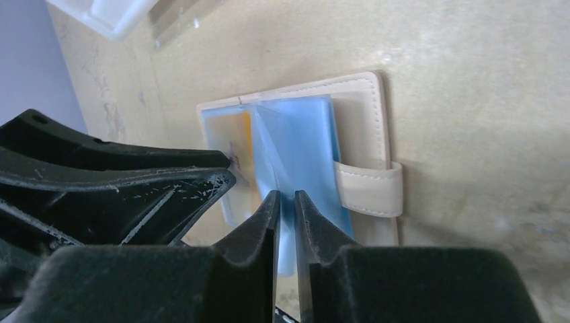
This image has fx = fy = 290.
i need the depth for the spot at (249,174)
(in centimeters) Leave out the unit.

19.9

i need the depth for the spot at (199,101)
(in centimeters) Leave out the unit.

23.6

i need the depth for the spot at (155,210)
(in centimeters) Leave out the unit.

16.5

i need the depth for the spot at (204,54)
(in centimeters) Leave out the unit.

21.2

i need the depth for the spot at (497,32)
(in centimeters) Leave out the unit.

9.3

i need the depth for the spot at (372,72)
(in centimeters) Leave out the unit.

12.5

